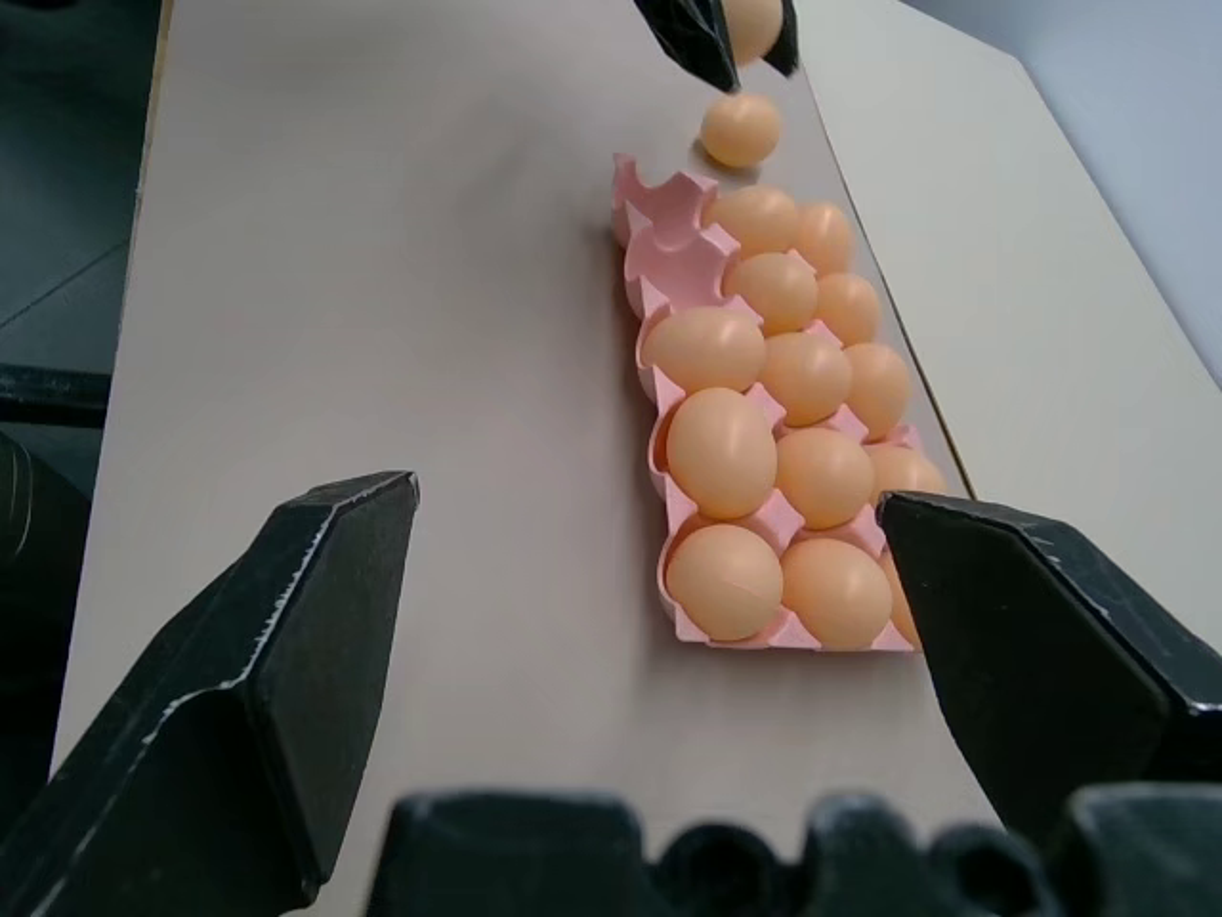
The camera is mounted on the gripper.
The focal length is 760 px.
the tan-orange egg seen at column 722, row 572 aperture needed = 4 cm
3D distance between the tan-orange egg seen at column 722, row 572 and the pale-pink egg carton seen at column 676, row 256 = 15 cm
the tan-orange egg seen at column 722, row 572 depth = 24 cm
